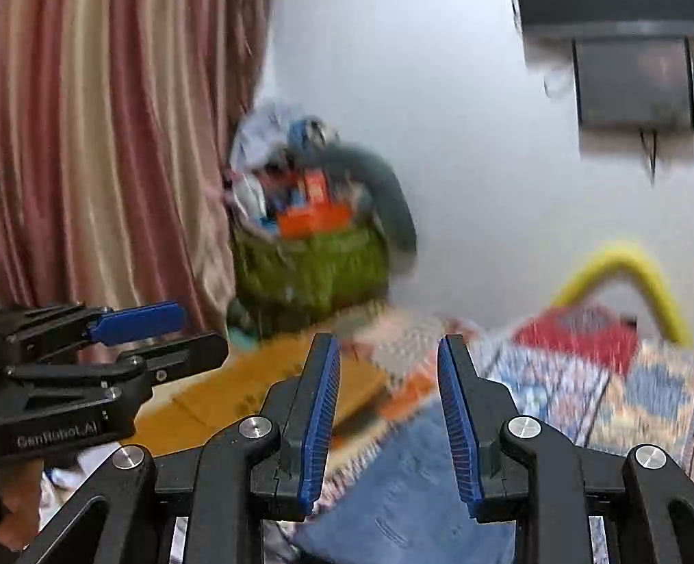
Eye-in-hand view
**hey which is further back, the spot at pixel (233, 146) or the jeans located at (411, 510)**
The spot at pixel (233, 146).

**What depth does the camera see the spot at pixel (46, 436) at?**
About 0.112 metres.

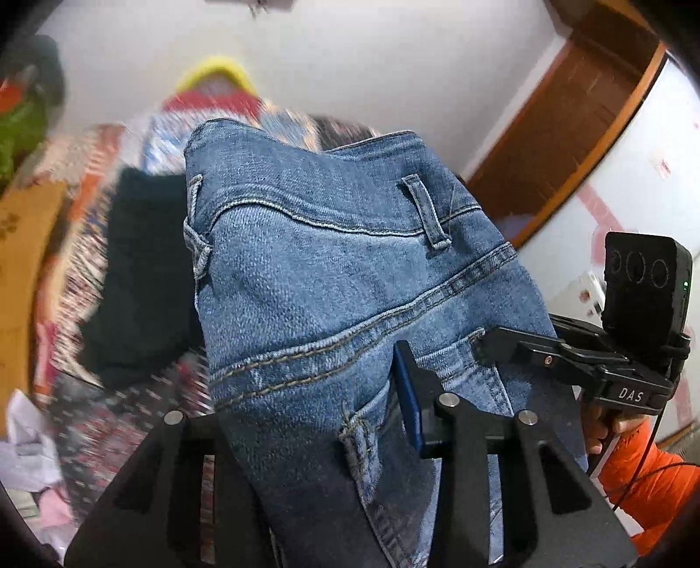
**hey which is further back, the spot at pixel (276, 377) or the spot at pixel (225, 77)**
The spot at pixel (225, 77).

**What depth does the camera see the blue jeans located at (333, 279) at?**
About 0.106 metres.

